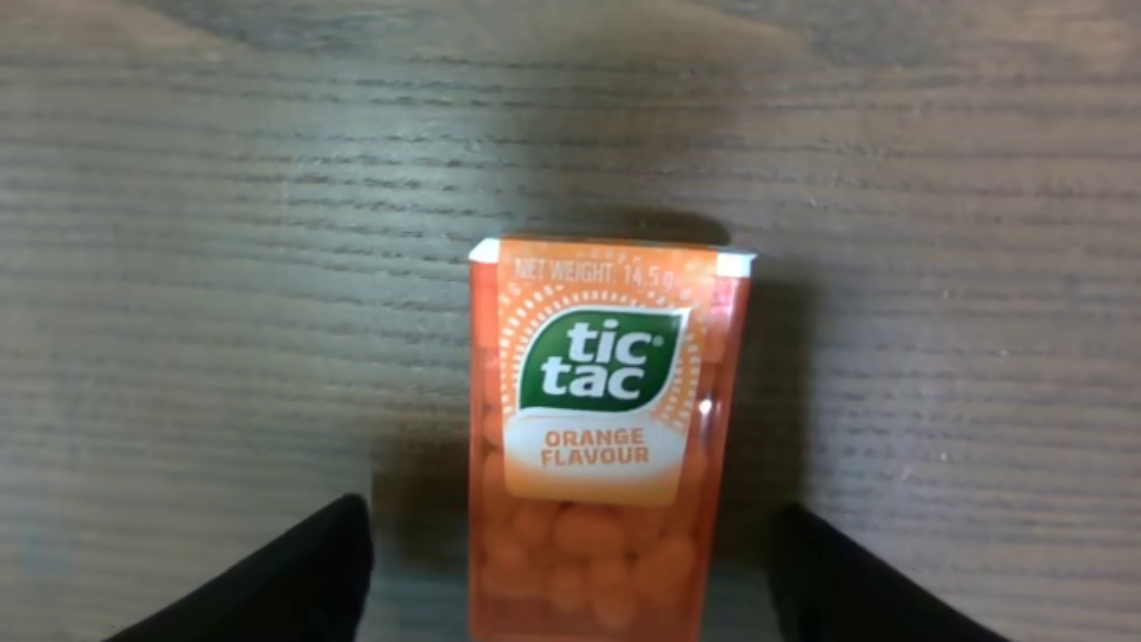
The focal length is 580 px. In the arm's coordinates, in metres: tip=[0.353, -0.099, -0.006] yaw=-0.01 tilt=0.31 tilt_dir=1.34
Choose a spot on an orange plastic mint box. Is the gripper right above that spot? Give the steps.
Orange plastic mint box: pixel (607, 444)
Going straight down, the gripper lands at: (559, 536)
Gap right in the image ≈ 0.007 m
Gap up in the image ≈ 0.021 m
Image right, in the arm's axes = (cos(yaw), sin(yaw)) = (cos(-0.01), sin(-0.01)) = (1.000, -0.010)
Image up, in the arm's axes = (-sin(yaw), cos(yaw)) = (0.010, 1.000)
Move = gap right × image right + gap up × image up = 0.007 × (1.000, -0.010) + 0.021 × (0.010, 1.000) = (0.007, 0.021) m
Target = tip + move = (0.353, -0.099) + (0.007, 0.021) = (0.360, -0.078) m
Distance to move = √(0.007² + 0.021²) = 0.022 m
Lined up (within 0.02 m)? 0.022 ≥ 0.02, so no
